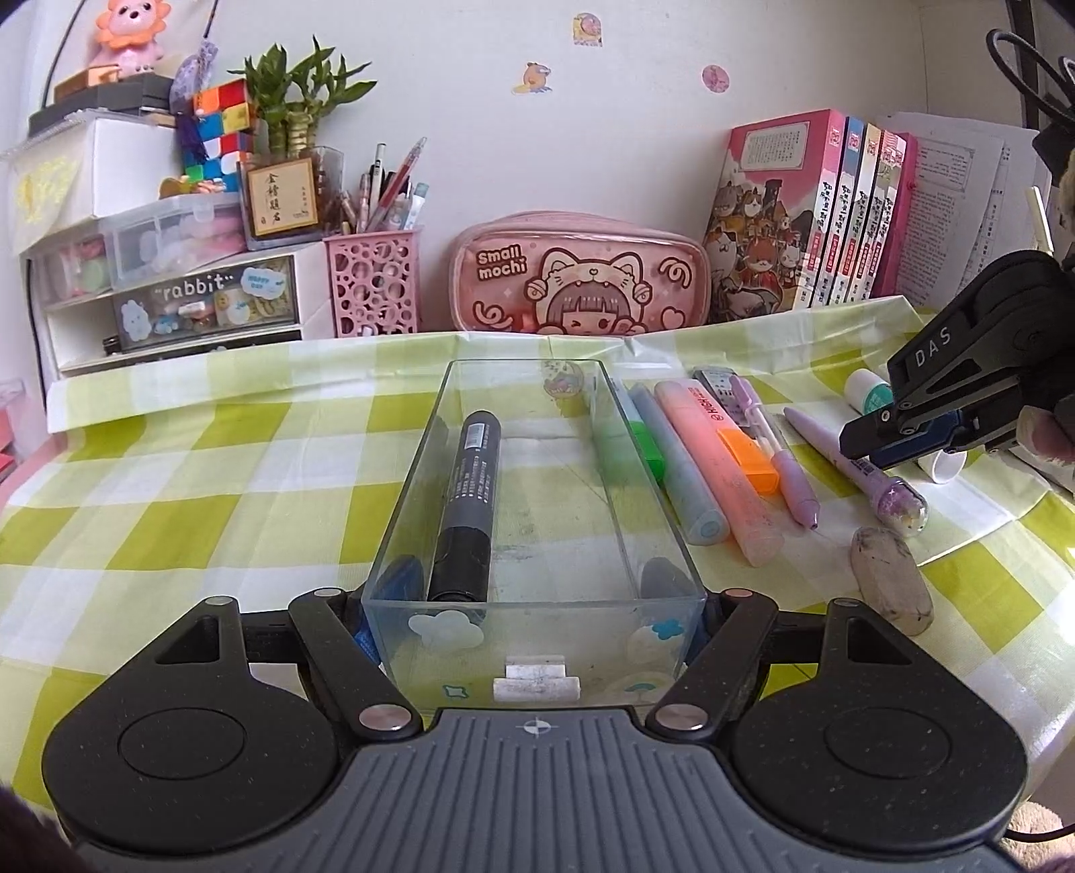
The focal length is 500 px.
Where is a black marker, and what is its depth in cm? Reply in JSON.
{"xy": [464, 544], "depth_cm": 14.7}
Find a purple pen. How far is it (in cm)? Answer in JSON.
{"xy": [897, 504], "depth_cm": 17.8}
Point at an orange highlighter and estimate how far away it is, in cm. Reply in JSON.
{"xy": [759, 471], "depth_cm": 20.7}
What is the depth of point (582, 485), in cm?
21.7
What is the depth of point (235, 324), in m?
0.278
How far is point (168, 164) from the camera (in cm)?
26.2
